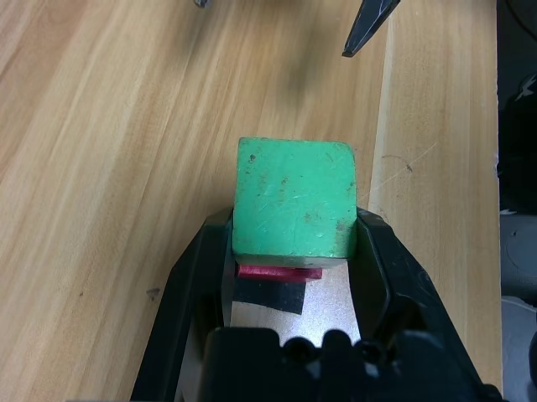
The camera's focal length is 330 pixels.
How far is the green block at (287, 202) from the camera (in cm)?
10.7
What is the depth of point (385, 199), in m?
0.216
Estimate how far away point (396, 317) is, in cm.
8.1
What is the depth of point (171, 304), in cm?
7.6
